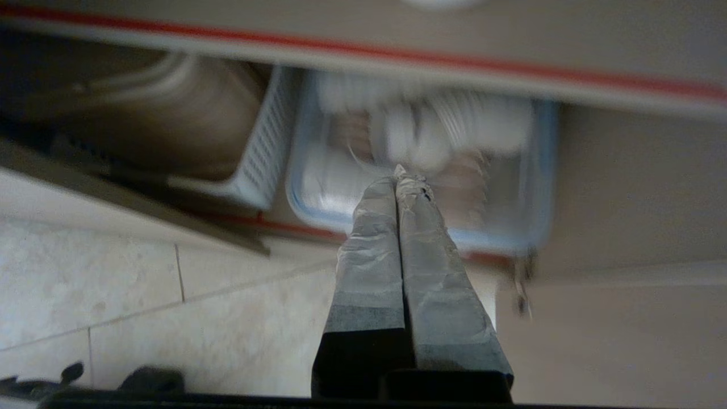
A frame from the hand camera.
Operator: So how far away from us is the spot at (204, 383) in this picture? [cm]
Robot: ~66.1 cm
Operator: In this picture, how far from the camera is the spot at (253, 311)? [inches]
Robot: ~27.2 in
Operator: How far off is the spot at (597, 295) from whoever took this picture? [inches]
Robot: ~13.4 in
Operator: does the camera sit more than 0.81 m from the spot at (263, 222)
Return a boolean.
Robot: False
